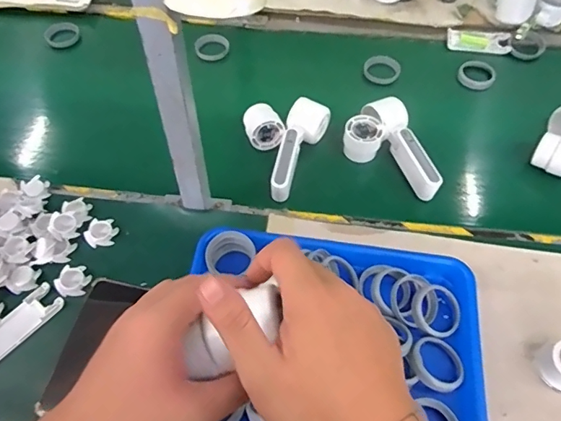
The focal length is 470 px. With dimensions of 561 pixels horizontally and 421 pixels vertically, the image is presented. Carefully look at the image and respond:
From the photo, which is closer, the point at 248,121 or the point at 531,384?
the point at 531,384

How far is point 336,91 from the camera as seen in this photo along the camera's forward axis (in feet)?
2.850

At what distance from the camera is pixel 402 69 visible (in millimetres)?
853

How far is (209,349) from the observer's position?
319mm

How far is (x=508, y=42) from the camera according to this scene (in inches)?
35.71

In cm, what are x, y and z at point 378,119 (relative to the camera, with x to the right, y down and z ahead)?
(14.6, -13.6, 71.9)

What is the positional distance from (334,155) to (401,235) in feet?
0.608

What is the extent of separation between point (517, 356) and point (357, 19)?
656mm

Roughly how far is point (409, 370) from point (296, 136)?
0.356 m

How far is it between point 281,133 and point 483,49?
1.461 feet

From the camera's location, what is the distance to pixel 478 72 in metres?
0.855

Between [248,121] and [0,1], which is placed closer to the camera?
[248,121]

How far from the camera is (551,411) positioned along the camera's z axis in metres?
0.522

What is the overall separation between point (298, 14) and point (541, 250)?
23.95 inches

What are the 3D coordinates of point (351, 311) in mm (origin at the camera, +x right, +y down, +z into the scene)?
(43, 60, 285)

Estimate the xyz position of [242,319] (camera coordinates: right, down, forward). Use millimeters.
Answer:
(-22, 61, 264)

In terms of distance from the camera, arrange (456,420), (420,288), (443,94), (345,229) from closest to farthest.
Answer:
(456,420), (420,288), (345,229), (443,94)

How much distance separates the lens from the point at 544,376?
0.537 metres

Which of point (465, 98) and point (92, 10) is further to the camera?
point (92, 10)

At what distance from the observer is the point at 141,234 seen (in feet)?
2.096

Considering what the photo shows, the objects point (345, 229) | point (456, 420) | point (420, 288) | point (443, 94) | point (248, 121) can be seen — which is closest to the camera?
point (456, 420)

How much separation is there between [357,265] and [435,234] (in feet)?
0.436

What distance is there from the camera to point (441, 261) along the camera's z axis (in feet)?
1.921
